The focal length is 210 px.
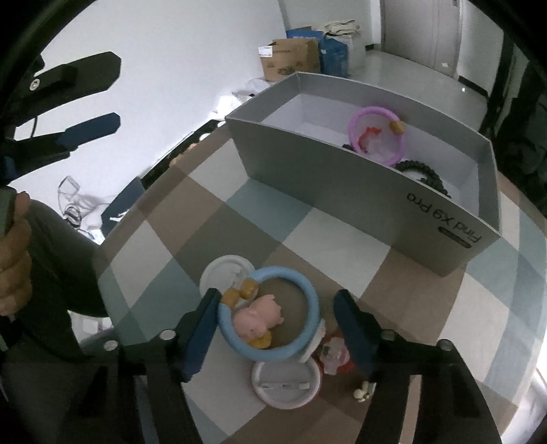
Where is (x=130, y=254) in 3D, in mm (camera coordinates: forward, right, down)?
(166, -144, 16)

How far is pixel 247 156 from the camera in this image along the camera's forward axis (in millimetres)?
153

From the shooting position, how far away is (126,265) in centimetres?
16.1

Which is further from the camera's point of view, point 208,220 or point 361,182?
point 208,220

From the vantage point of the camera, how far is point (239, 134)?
0.436ft

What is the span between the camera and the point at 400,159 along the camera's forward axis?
0.149m

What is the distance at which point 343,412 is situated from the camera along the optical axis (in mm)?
88

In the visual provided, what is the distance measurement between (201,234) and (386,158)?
17.1cm

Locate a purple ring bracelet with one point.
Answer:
(368, 118)

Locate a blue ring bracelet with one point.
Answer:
(309, 294)

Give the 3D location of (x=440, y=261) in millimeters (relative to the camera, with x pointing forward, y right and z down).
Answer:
(103, 101, 15)

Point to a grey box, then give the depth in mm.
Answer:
(342, 181), 112 mm

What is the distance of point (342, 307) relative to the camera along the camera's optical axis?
0.096m

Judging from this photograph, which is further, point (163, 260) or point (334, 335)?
point (163, 260)

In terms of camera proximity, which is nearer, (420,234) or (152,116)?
(420,234)

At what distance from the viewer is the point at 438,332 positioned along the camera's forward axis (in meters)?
0.097

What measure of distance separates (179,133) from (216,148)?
2.790ft

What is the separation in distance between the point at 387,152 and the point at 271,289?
0.155 metres

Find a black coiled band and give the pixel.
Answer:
[427,172]

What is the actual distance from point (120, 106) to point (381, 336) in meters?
1.004

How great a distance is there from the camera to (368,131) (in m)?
0.156

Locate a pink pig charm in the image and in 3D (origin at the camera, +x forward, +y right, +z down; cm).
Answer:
(258, 319), at (10.7, -1.1, 4.4)
